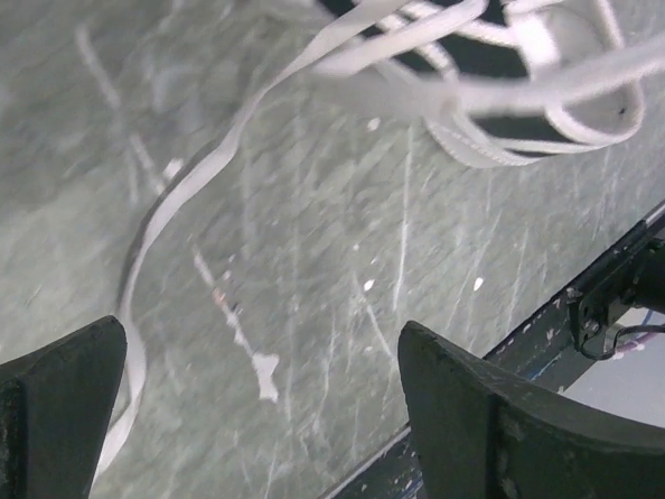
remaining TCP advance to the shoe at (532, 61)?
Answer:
118 mm
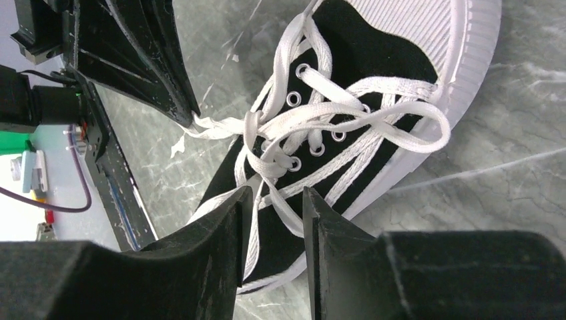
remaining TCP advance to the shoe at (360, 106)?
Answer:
26 mm
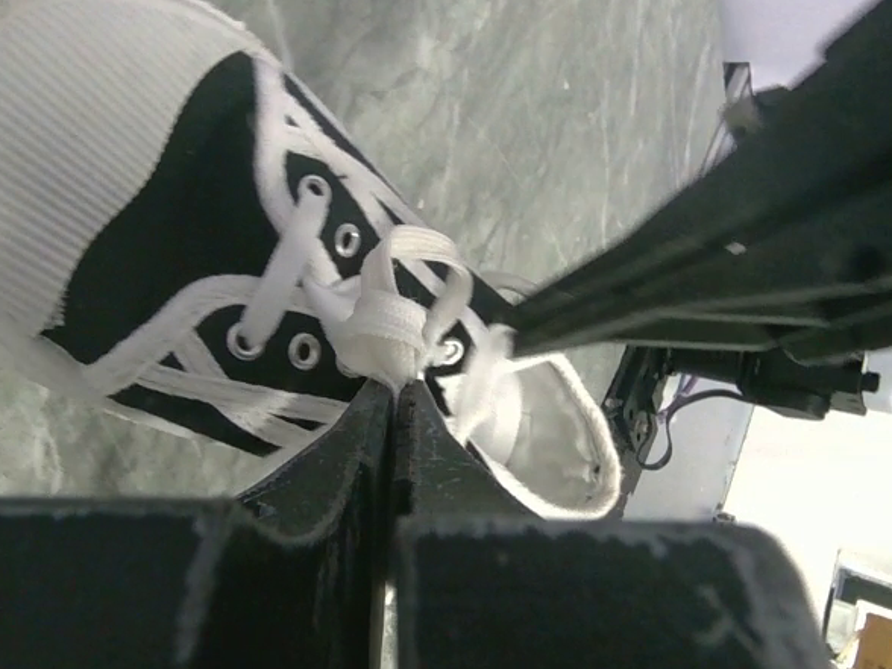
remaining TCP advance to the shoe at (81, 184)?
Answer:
11 mm
